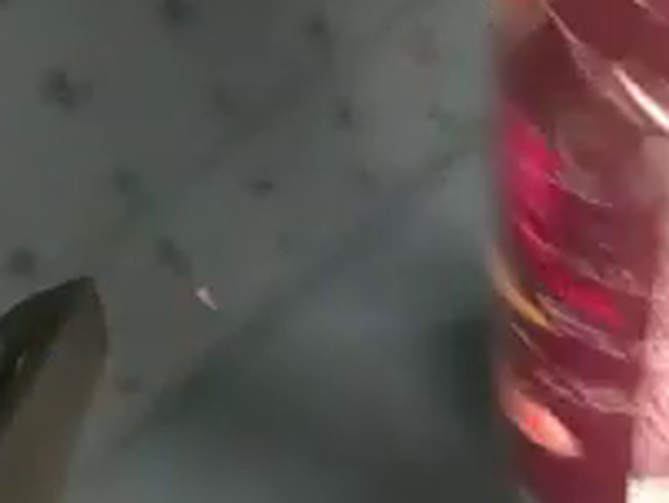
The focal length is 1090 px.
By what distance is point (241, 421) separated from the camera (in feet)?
0.838

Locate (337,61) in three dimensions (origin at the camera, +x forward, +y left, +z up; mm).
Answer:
(234, -1, 39)

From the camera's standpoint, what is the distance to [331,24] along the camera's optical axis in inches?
8.97

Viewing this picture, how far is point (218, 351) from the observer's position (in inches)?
10.34

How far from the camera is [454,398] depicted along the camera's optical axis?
0.813ft

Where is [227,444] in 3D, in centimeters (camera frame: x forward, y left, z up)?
(25.3, 2.4, -4.5)

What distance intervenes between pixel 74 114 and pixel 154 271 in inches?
1.80

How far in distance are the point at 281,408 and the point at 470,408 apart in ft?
0.146

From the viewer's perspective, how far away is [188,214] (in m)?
0.231

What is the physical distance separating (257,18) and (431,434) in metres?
0.097

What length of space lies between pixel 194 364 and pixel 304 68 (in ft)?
0.247

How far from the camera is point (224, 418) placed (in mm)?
257

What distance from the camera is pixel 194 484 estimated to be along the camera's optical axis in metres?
0.249

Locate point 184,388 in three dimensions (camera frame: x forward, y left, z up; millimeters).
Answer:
(263, 35, -33)

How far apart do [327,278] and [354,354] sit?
0.076 ft

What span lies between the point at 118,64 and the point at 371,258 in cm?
9.5

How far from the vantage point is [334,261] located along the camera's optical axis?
274 mm

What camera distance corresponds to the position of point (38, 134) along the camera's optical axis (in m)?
0.196
